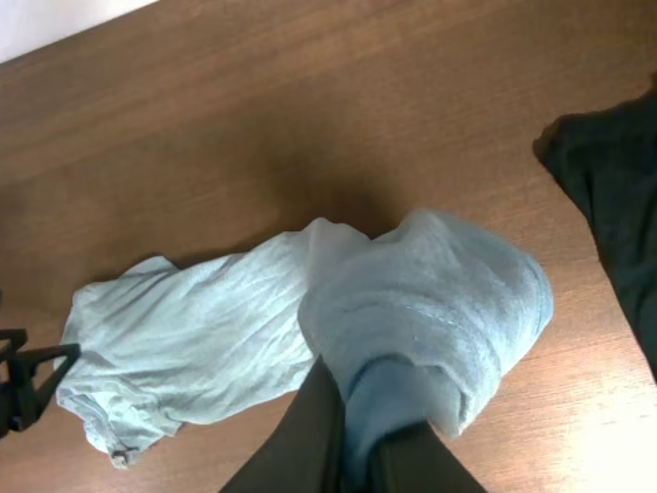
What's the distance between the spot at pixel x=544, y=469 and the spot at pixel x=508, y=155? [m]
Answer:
0.313 meters
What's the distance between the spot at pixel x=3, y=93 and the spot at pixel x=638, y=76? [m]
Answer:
0.725 meters
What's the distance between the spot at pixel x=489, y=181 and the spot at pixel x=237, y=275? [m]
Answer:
0.285 meters
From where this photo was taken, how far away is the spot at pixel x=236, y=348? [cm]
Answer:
48.7 centimeters
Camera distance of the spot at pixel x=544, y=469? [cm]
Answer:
42.2 centimeters
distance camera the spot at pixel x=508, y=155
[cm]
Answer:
44.1 centimeters
